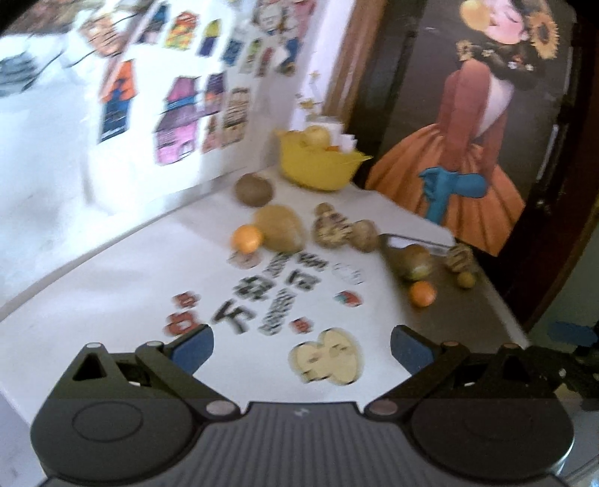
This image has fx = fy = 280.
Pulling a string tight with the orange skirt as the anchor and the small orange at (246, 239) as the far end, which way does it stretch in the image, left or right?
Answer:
Left.
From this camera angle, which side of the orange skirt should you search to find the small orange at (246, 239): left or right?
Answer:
Left.
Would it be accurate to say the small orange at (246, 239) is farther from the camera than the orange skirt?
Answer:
No.
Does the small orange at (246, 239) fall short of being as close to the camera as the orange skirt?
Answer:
No.
